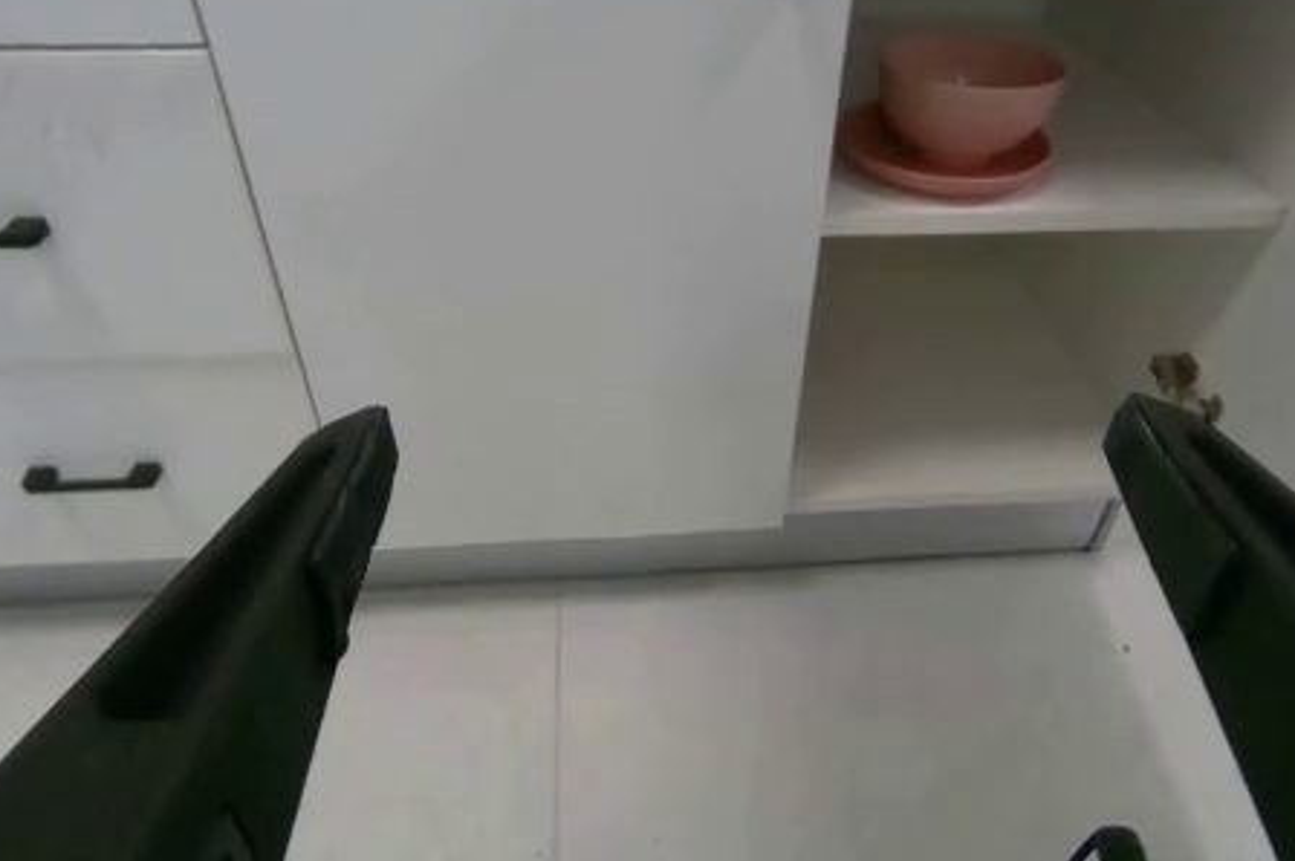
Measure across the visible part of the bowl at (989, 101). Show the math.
Real size ≈ 13.1 cm
Endpoints: (883, 101), (1056, 101)
Apparent size = 1056 - 883 = 173 px
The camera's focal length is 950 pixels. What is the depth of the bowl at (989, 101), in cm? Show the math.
Distance from the camera = focal length × real size / apparent size = 950 × 13.1 / 173 = 71.9 cm
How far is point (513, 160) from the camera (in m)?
0.626
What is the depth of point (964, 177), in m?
0.731
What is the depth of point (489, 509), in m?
0.819
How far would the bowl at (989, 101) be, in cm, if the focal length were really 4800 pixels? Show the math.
Distance from the camera = focal length × real size / apparent size = 4800 × 13.1 / 173 = 363.5 cm
